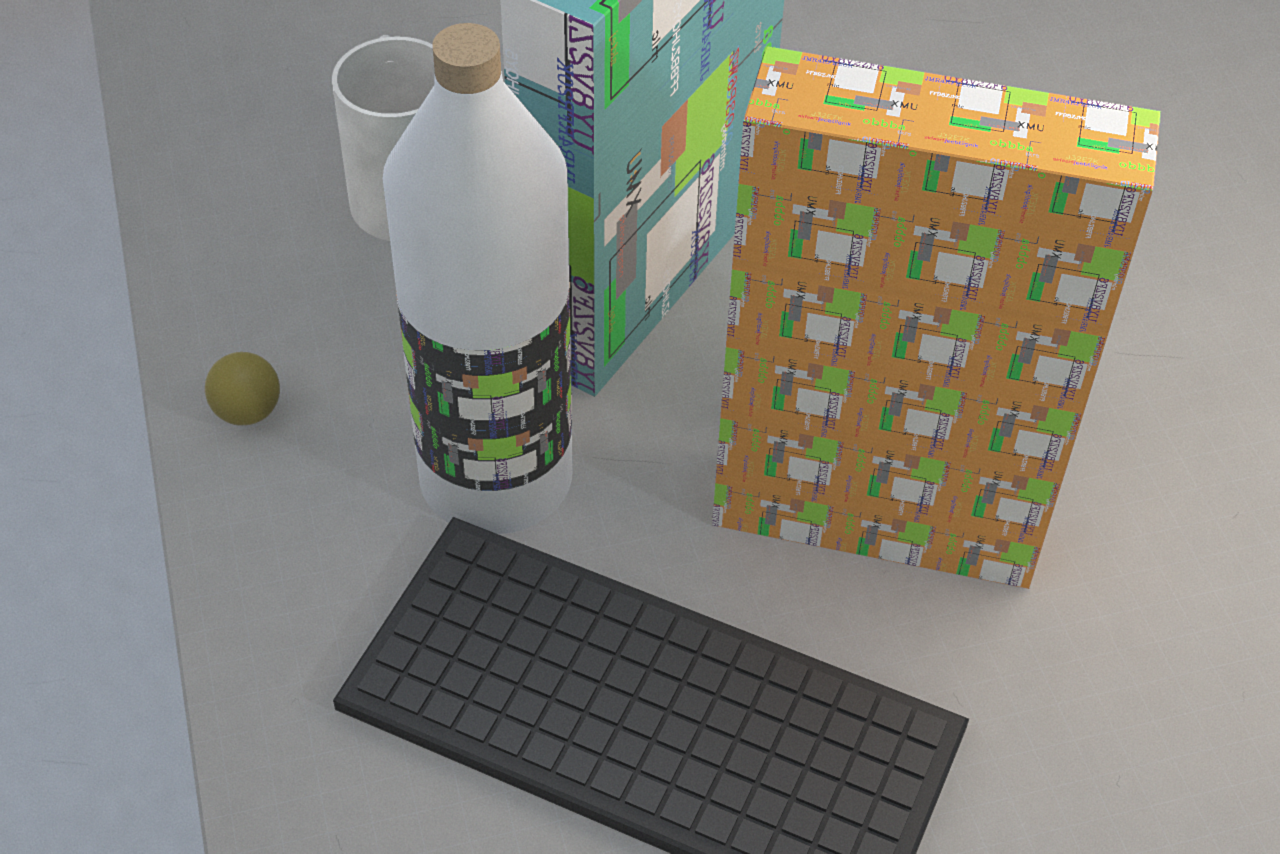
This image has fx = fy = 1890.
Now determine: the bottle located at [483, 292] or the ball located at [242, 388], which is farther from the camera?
the ball
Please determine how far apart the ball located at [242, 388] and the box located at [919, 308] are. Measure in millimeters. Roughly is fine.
401 millimeters
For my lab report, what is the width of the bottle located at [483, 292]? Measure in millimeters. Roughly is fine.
85 millimeters
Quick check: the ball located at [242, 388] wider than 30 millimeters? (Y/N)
Y
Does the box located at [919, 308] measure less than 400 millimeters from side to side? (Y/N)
Y
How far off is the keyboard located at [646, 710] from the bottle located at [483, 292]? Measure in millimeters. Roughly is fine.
232 millimeters
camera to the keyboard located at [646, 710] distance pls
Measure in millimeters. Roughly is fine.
969 millimeters
